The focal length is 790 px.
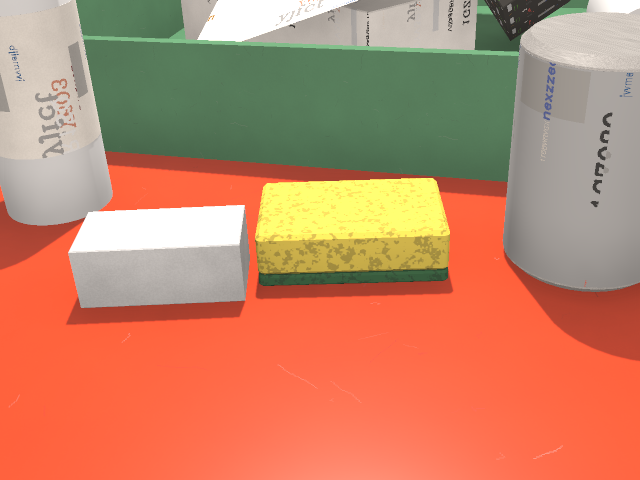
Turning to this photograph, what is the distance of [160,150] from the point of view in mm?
513

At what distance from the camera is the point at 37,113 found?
0.407 m

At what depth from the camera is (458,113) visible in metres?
0.448

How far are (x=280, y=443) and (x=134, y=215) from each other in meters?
0.146

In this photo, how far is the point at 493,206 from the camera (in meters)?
0.436

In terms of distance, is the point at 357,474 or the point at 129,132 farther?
the point at 129,132

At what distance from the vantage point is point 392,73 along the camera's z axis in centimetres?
44.7

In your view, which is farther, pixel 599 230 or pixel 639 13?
pixel 639 13

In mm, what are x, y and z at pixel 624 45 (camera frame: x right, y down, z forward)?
(123, -78, 318)

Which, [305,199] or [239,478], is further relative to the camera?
[305,199]

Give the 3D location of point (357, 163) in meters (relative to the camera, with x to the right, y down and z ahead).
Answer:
(0.023, -0.047, 0.481)

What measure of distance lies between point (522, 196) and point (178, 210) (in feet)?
0.530

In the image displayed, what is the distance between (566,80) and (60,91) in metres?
0.251

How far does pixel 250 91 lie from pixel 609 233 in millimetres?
231

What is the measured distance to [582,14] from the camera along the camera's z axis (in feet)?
1.182

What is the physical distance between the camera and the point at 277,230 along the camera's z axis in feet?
1.206

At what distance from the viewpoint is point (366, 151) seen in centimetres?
47.5
